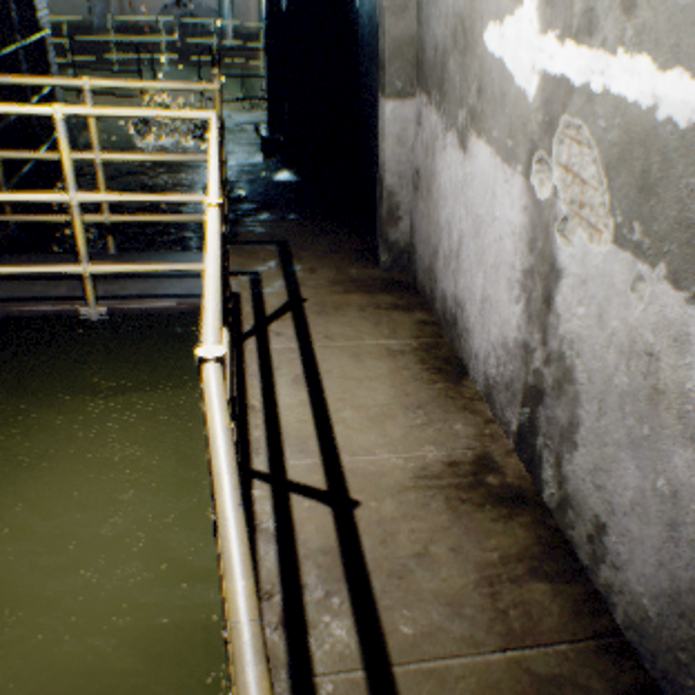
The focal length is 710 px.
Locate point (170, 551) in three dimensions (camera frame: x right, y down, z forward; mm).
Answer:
(-1049, 1243, 4261)

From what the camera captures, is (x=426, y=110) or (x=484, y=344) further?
(x=426, y=110)

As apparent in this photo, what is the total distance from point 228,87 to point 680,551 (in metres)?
22.5

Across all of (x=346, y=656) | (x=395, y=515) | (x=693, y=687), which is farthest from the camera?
(x=395, y=515)

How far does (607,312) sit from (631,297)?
181mm

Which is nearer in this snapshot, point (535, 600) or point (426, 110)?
point (535, 600)

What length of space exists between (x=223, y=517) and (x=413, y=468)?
7.47ft

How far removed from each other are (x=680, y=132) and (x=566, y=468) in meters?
1.44

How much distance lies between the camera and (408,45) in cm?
507

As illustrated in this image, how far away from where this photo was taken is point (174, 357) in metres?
6.47

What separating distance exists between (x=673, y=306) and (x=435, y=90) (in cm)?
299

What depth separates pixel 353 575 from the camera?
2.76m

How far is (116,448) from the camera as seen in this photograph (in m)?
5.20

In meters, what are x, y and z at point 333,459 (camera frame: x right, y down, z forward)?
(-0.06, 0.57, 3.46)

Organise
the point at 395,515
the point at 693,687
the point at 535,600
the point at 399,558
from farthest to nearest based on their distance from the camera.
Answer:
the point at 395,515
the point at 399,558
the point at 535,600
the point at 693,687

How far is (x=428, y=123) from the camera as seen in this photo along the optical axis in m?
4.93

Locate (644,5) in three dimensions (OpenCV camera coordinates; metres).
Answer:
(0.91, -1.02, 2.21)

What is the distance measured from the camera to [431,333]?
4.78 metres

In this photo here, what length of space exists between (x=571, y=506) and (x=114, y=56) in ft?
71.0

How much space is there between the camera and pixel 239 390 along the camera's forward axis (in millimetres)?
4028

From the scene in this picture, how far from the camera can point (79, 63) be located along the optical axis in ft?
70.9

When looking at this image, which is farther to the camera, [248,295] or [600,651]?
[248,295]

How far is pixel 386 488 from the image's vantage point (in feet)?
10.7
